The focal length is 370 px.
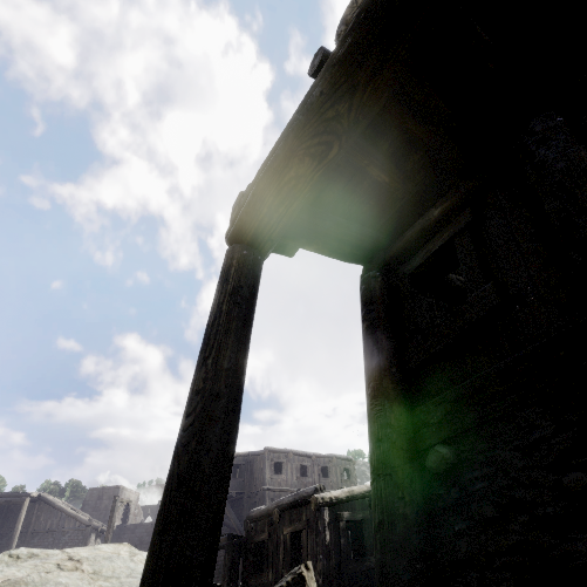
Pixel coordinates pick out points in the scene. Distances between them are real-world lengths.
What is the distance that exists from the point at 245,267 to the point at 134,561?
779cm

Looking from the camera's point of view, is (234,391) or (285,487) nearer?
(234,391)

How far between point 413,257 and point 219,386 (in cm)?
308

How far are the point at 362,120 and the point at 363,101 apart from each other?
0.54ft

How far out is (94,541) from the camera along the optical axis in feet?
120

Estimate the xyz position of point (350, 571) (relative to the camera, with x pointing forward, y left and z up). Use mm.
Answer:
(9978, -1620, -7736)

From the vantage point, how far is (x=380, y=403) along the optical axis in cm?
399

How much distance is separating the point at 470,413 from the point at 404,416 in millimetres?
782

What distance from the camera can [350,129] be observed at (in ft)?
10.3

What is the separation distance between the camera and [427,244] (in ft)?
14.9

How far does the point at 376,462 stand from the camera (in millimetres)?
3661

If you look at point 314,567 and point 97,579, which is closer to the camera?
point 97,579

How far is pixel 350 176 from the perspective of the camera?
4466 mm

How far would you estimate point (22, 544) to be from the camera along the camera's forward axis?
33.9 metres

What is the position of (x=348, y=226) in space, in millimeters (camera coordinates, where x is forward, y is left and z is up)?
(4954, -744, 880)

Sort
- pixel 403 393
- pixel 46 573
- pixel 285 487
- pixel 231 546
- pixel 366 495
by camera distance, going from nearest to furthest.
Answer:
pixel 403 393, pixel 46 573, pixel 366 495, pixel 231 546, pixel 285 487

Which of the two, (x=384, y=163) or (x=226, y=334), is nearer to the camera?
(x=226, y=334)

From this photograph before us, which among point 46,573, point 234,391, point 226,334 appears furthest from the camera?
point 46,573

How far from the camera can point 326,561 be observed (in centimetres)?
981

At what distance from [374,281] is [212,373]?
2.66 m

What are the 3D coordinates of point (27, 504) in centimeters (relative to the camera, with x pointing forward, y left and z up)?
(3418, 2334, -1866)

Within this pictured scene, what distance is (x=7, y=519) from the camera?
1377 inches

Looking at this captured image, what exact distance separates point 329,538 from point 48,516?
122 feet
